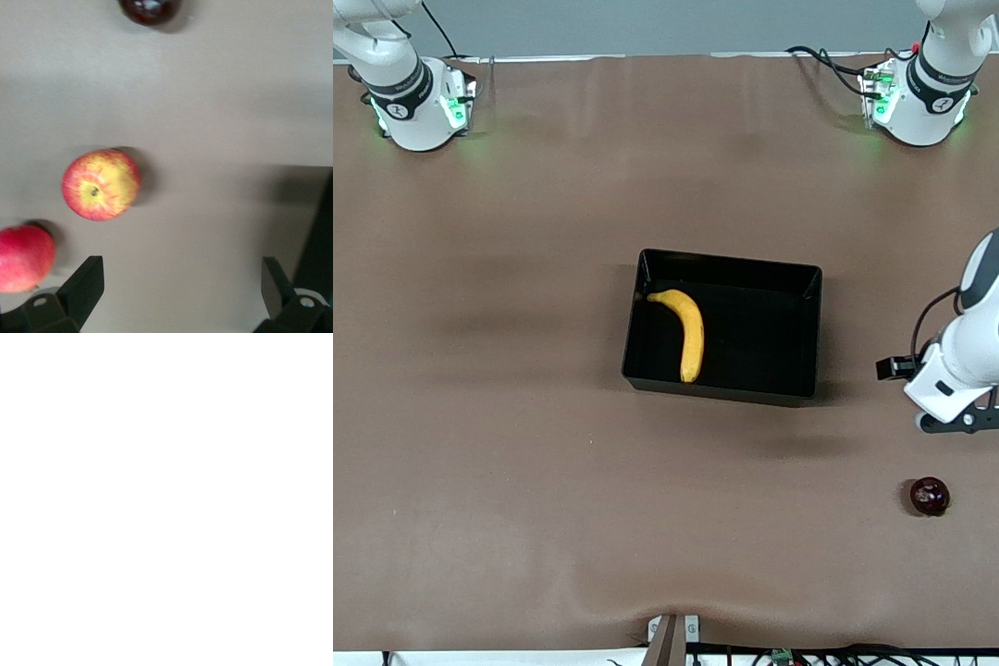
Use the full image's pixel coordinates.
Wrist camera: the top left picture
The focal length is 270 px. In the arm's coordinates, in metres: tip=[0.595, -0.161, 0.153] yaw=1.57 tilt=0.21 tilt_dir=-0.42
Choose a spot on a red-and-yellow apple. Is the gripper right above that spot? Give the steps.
Red-and-yellow apple: at (101, 184)
Where the gripper would land: (201, 185)
Offset right in the picture ~ -0.091 m
Offset up in the picture ~ 0.022 m
Picture right, in the arm's axes = (cos(yaw), sin(yaw)) = (cos(1.57), sin(1.57)) = (0.001, 1.000)
Picture up, in the arm's axes = (-sin(yaw), cos(yaw)) = (-1.000, 0.001)
Move = offset right * picture right + offset up * picture up = -0.091 * (0.001, 1.000) + 0.022 * (-1.000, 0.001) = (-0.022, -0.091) m
New position = tip + move = (0.595, -0.161) + (-0.022, -0.091) = (0.573, -0.252) m
Distance to move = sqrt((-0.022)**2 + (-0.091)**2) = 0.094 m
Lined up (within 0.02 m)? 0.094 >= 0.02, so no
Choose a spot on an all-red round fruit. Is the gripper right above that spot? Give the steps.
All-red round fruit: at (17, 258)
Where the gripper would land: (201, 185)
Offset right in the picture ~ -0.205 m
Offset up in the picture ~ -0.069 m
Picture right, in the arm's axes = (cos(yaw), sin(yaw)) = (cos(1.57), sin(1.57)) = (0.001, 1.000)
Picture up, in the arm's axes = (-sin(yaw), cos(yaw)) = (-1.000, 0.001)
Move = offset right * picture right + offset up * picture up = -0.205 * (0.001, 1.000) + (-0.069) * (-1.000, 0.001) = (0.069, -0.205) m
New position = tip + move = (0.595, -0.161) + (0.069, -0.205) = (0.664, -0.366) m
Distance to move = sqrt(0.069**2 + (-0.205)**2) = 0.216 m
Lined up (within 0.02 m)? 0.216 >= 0.02, so no
